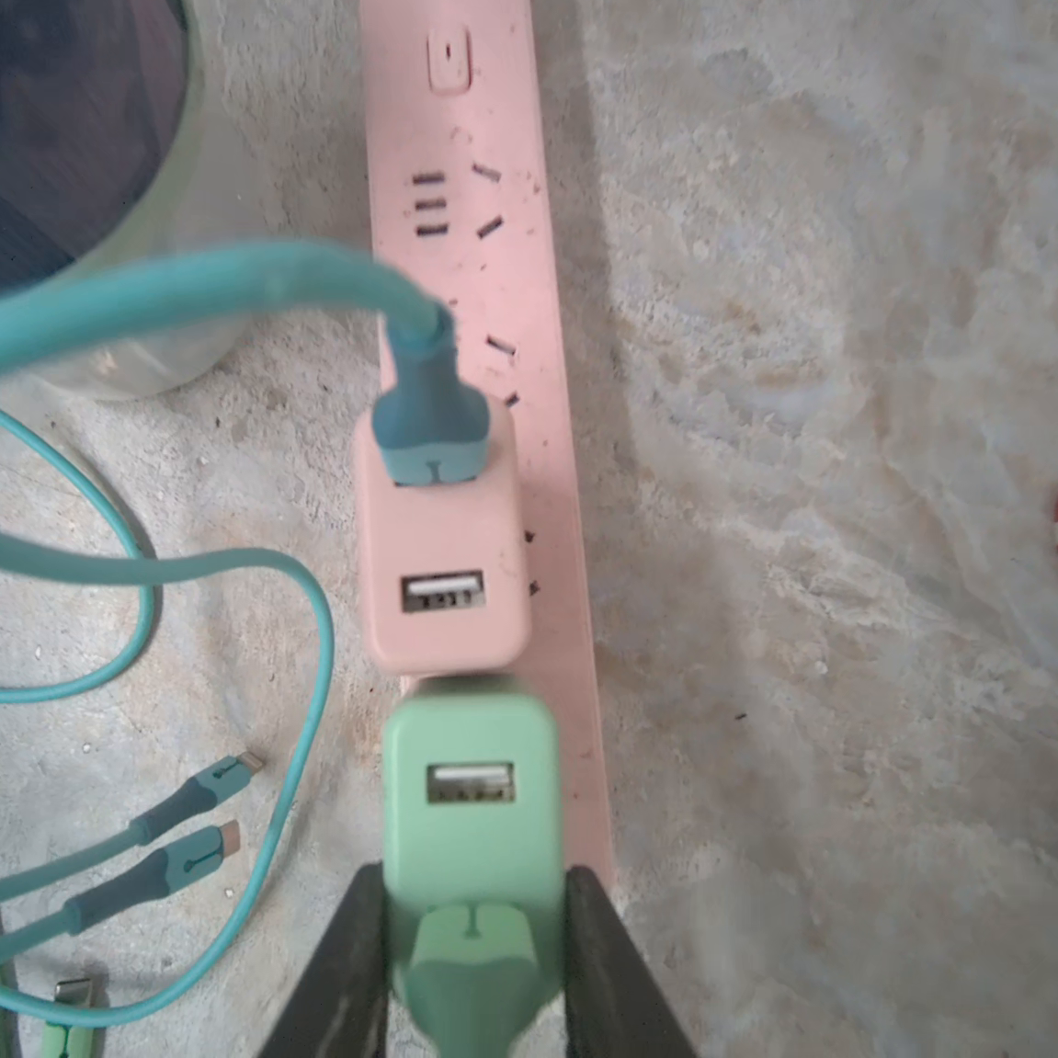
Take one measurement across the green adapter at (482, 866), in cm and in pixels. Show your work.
Real size ≈ 2.4 cm
Edges: (382, 866), (563, 866)
Size in pixels = 563 − 382 = 181 px
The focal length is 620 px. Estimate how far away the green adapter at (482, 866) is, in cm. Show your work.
Distance from the camera = focal length × real size ÷ size in pixels = 620 × 2.4 ÷ 181 = 8.2 cm
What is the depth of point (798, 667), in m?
0.17
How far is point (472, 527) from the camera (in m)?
0.09
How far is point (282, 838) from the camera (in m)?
0.17
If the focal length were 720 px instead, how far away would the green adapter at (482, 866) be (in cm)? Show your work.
Distance from the camera = focal length × real size ÷ size in pixels = 720 × 2.4 ÷ 181 = 9.5 cm
